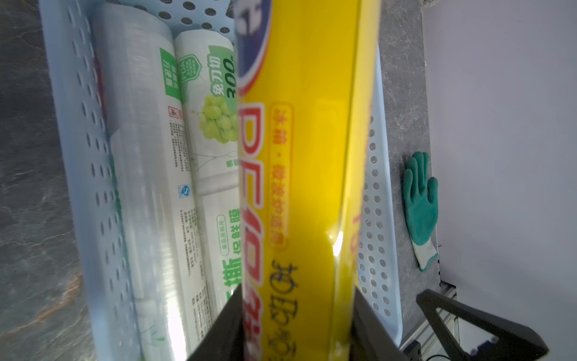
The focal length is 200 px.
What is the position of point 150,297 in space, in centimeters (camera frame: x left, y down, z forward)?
(9.6, 7.7, 13.9)

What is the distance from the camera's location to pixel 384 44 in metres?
0.375

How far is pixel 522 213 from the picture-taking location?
42.2cm

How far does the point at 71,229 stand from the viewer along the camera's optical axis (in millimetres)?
150

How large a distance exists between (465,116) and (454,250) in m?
0.316

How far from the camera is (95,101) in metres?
0.125

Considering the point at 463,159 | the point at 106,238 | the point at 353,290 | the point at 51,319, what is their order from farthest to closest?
the point at 463,159
the point at 51,319
the point at 106,238
the point at 353,290

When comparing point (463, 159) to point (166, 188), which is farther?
point (463, 159)

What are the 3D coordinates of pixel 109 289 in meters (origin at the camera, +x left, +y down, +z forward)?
(0.094, 0.054, 0.105)

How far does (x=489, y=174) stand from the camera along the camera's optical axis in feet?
1.482

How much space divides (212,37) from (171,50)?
1.28 inches

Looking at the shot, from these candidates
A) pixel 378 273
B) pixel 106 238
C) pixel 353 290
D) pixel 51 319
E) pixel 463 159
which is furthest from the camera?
pixel 463 159

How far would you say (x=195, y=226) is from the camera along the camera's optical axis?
0.156m

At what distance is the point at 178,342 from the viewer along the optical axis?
149mm

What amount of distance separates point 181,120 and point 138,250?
9.1 cm

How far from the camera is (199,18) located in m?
0.158

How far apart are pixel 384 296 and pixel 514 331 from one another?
12.3 centimetres

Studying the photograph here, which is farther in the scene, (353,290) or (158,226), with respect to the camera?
(158,226)

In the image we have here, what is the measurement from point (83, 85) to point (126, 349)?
0.142 meters

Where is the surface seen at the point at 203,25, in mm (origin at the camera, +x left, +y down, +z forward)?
(70, -117, 165)

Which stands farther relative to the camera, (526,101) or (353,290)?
(526,101)

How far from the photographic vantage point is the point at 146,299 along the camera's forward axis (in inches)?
5.42

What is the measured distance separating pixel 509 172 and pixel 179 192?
0.616 m
